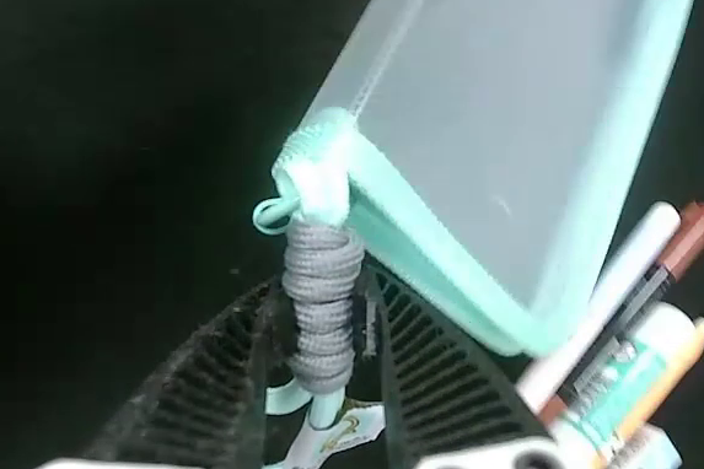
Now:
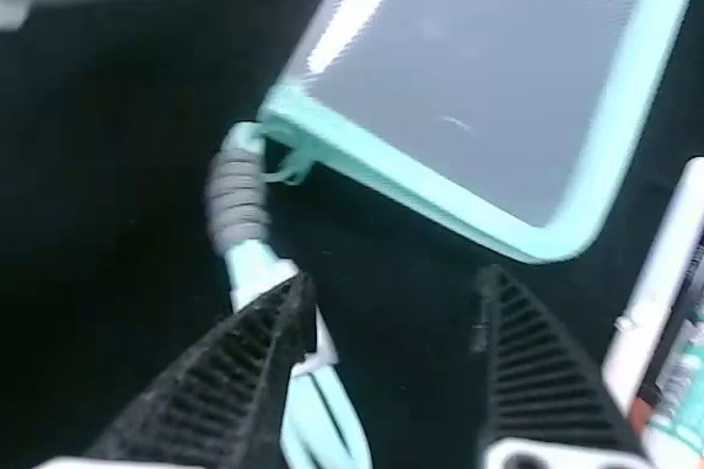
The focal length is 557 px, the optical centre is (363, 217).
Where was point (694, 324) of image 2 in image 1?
[620, 342]
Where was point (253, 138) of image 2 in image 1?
moved
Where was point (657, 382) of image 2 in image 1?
[576, 384]
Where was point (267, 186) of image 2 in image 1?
moved
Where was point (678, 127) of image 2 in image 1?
[653, 171]
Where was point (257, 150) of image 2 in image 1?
moved
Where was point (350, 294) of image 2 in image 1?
hidden
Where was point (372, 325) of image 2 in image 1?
hidden
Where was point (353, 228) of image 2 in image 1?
hidden
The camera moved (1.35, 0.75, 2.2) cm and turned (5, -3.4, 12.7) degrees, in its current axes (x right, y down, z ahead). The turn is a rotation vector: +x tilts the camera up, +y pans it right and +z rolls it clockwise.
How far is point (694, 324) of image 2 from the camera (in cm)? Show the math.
Match in image 1: (620, 342)
Lens distortion: small
With the camera's turn undone = (620, 342) rotated by (-5, 3.4, -12.7) degrees = (695, 332)
Parallax in y = 332 - 324 = 8 px, too small to triangulate
Depth by eye ≈ 20.9 cm
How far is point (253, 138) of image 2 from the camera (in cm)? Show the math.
Match in image 1: it moved, so can't triangulate
Depth by eye ≈ 19.5 cm
